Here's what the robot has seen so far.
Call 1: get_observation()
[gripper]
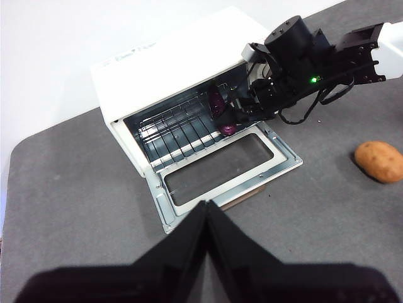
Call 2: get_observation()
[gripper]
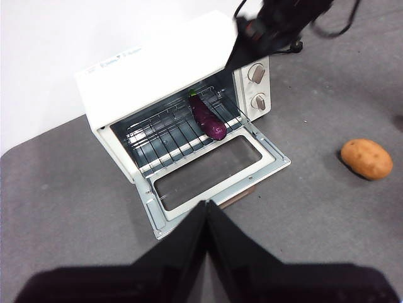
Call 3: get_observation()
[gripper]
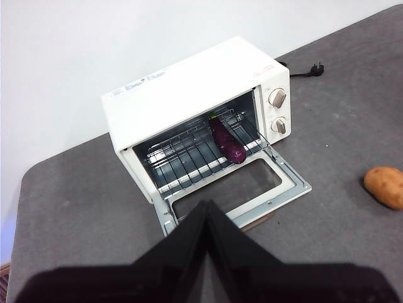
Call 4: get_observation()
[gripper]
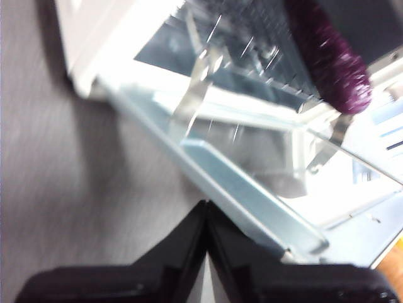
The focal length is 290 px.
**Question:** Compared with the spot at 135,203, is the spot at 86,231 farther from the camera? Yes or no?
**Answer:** No

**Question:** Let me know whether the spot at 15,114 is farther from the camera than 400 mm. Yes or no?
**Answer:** No

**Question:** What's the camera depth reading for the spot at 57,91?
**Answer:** Around 201 mm

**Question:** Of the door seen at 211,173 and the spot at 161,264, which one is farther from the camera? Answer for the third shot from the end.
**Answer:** The door seen at 211,173

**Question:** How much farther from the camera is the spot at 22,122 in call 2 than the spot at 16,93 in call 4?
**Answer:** 633 mm

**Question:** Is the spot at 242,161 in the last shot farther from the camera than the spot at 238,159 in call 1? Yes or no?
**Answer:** No

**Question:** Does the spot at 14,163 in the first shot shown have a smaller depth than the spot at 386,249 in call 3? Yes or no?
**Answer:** No

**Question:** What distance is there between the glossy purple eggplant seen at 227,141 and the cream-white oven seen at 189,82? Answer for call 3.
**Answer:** Around 147 mm

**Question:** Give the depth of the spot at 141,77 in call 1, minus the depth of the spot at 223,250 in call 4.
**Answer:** 474 mm

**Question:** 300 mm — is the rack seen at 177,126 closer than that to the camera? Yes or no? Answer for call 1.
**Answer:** No

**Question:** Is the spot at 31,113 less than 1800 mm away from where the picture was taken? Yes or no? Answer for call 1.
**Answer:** Yes

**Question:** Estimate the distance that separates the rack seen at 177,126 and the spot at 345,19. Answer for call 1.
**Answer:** Around 639 mm

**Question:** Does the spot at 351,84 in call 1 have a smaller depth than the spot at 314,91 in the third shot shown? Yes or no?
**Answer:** Yes

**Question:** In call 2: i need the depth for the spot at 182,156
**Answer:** Around 631 mm

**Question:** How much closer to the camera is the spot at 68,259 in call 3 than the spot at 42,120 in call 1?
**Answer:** 229 mm

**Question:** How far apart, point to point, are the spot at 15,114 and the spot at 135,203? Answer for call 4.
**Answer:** Around 95 mm

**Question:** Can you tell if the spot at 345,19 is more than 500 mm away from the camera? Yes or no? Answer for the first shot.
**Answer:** Yes

